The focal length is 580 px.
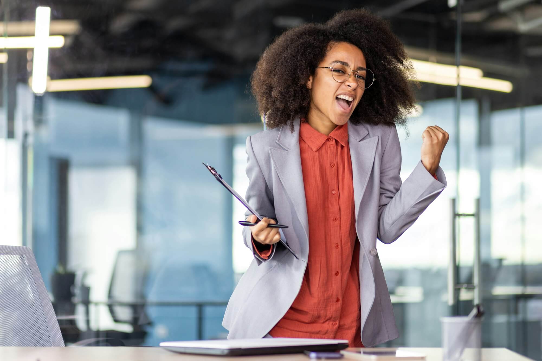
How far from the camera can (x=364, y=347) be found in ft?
4.84

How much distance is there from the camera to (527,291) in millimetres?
3699

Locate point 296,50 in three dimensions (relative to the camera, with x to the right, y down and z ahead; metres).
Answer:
(0.08, -0.42, 1.88)

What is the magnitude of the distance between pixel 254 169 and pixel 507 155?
105 inches

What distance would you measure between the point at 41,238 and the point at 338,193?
290 cm

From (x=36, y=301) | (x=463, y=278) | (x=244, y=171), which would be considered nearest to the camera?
(x=36, y=301)

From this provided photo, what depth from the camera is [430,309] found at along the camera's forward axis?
4289 millimetres

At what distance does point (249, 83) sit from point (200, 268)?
1492 millimetres

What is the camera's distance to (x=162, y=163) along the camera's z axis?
4.30 meters

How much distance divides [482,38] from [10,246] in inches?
134

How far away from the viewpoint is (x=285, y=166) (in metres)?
1.68

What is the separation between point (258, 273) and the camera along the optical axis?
1.67 metres

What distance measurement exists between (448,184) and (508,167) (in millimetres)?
396

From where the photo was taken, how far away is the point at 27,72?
3.89 m

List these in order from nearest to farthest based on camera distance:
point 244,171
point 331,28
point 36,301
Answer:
point 36,301 → point 331,28 → point 244,171

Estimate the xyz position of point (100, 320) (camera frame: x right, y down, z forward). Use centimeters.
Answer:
(-119, 98, 403)

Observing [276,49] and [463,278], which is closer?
[276,49]

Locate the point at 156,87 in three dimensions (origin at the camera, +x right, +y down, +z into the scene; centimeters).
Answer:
(-86, -70, 433)

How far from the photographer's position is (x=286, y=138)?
5.74ft

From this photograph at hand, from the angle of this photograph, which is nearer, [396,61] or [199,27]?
[396,61]

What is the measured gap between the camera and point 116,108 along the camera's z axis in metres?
4.20

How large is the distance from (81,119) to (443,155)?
103 inches

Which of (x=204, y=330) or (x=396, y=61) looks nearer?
(x=396, y=61)
